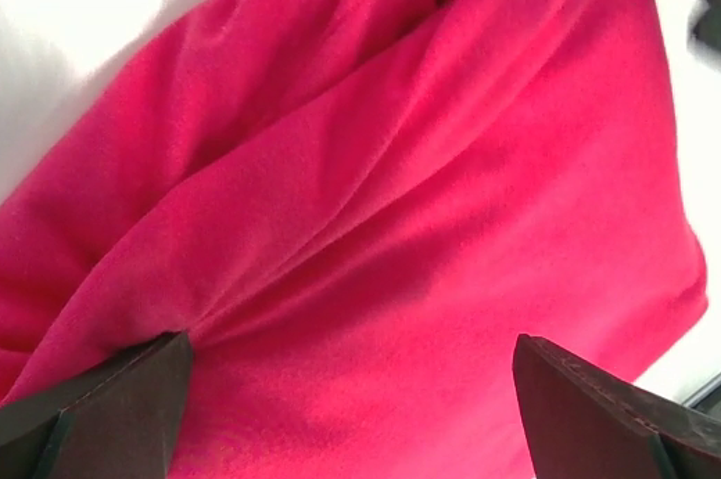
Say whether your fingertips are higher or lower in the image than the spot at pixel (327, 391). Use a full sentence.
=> The fingertips are higher in the image.
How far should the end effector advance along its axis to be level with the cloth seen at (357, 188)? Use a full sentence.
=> Projected onto the approach axis, the distance from the fingertips to the cloth seen at (357, 188) comes to 1.0 inches.
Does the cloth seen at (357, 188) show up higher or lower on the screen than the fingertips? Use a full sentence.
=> In the image, the cloth seen at (357, 188) appears higher than the fingertips.
